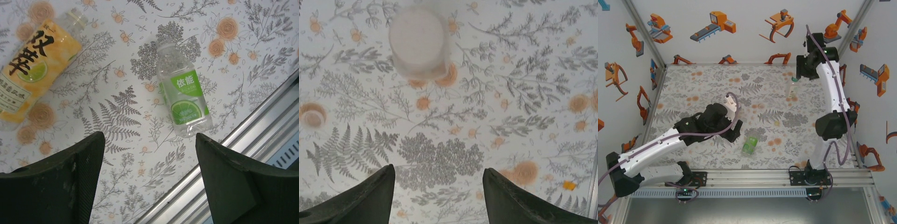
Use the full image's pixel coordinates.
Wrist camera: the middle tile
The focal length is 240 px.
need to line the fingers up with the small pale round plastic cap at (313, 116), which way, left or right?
left

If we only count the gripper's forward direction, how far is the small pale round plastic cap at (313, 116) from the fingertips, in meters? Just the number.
0.188

